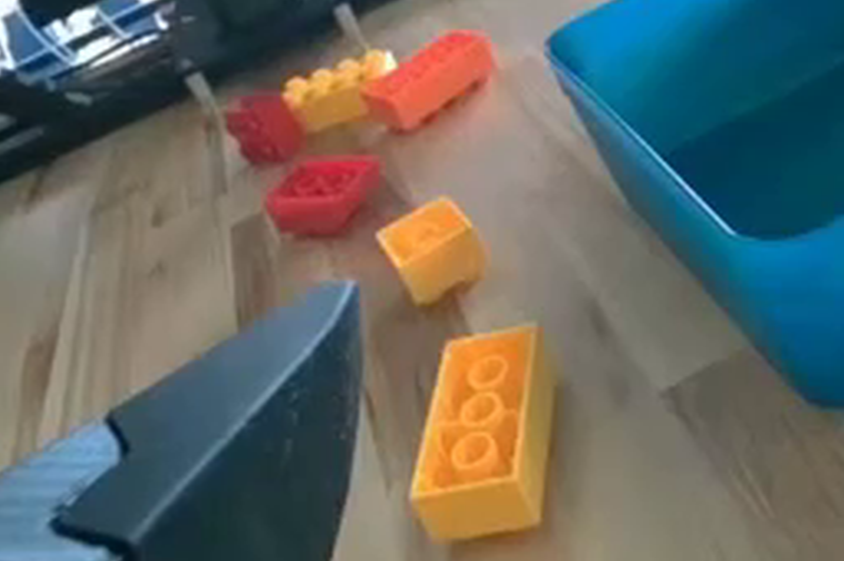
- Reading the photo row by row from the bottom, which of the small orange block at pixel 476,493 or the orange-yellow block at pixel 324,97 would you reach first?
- The small orange block.
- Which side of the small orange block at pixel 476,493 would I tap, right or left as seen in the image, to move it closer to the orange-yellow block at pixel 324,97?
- Right.
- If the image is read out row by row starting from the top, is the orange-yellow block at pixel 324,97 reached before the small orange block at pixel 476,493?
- Yes.
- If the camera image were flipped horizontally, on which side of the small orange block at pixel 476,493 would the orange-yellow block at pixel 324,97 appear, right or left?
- Right.
